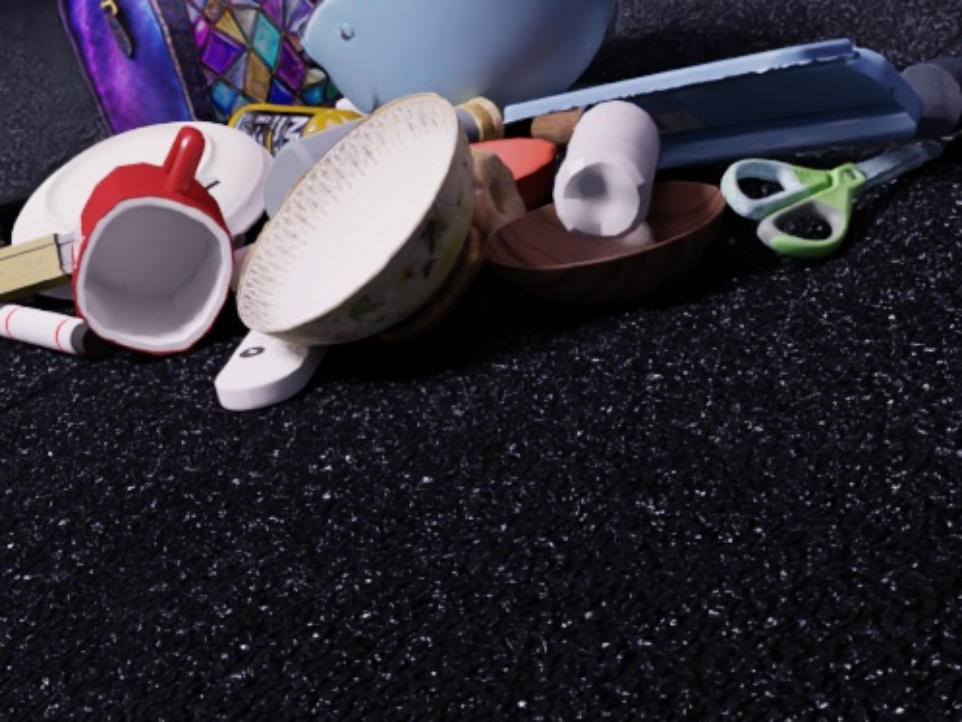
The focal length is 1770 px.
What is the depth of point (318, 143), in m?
1.086
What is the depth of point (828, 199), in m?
0.860
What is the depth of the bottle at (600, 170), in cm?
86.4
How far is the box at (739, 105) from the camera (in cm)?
95.0
